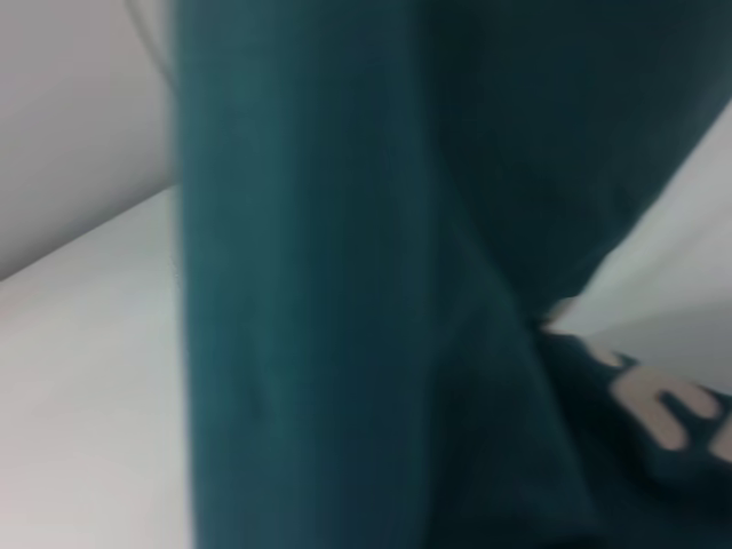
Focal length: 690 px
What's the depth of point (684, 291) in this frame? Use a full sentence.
The range from the camera to point (684, 291) is 32.4cm.
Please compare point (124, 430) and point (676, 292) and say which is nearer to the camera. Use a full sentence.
Comparing point (124, 430) with point (676, 292), the nearer to the camera is point (676, 292).
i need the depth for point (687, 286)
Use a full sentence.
In camera coordinates, point (687, 286) has a depth of 32.5cm.
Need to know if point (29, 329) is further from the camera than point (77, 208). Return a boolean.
false
